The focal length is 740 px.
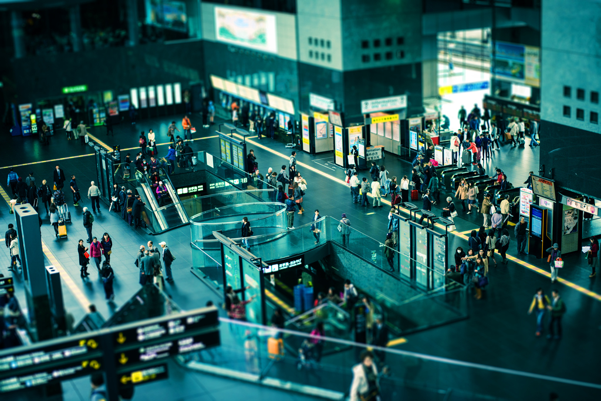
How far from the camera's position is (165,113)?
5409 centimetres

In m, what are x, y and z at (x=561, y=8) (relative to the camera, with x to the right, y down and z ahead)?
(8.33, -6.12, 23.67)

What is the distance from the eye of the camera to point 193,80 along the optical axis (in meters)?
55.8

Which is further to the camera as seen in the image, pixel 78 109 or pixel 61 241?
pixel 78 109

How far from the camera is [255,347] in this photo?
1736cm

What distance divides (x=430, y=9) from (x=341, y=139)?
14038 millimetres

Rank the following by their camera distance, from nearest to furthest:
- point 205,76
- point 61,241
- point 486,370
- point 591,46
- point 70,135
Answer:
1. point 486,370
2. point 591,46
3. point 61,241
4. point 70,135
5. point 205,76

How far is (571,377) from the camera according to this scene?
1827 cm

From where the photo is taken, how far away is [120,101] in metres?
51.7

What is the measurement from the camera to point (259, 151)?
4119 centimetres

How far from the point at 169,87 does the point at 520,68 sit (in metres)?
24.9

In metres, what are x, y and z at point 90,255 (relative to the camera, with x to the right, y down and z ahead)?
(-7.41, 1.93, 26.23)

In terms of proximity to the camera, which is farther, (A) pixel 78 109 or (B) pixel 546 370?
(A) pixel 78 109

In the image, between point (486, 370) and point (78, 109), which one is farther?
point (78, 109)

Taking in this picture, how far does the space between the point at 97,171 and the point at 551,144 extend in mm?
21002

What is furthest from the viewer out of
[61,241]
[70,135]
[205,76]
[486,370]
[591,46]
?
[205,76]

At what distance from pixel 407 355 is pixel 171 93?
40923mm

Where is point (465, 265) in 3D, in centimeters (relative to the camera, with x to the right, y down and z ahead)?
(530, 210, 2392)

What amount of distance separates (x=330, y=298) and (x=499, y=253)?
7.72 meters

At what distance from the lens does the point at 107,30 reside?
54.2m

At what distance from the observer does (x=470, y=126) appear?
44.0m

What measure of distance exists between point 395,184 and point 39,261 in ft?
52.1

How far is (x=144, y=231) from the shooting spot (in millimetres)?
30234
